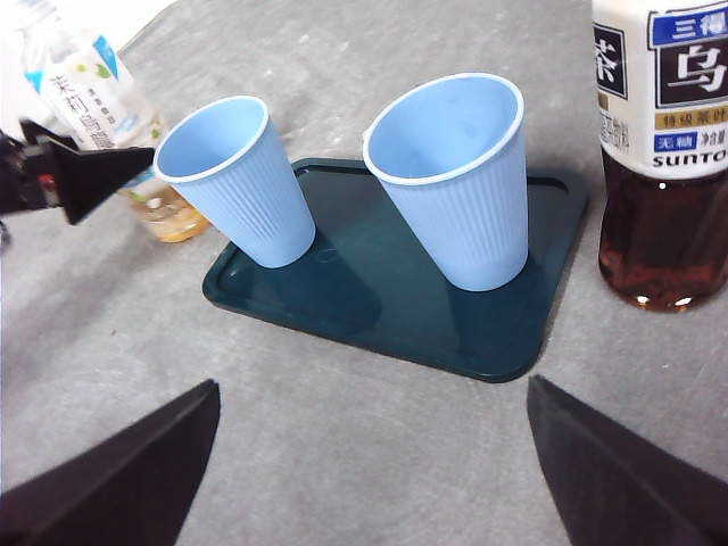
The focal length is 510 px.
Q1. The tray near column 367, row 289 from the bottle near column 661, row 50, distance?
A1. roughly 0.230 m

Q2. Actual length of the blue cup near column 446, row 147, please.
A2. roughly 0.119 m

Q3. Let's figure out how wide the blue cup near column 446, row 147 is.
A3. roughly 0.076 m

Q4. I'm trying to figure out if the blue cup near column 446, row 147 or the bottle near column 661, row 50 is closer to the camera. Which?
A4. the bottle

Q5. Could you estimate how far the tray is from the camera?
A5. roughly 0.359 m

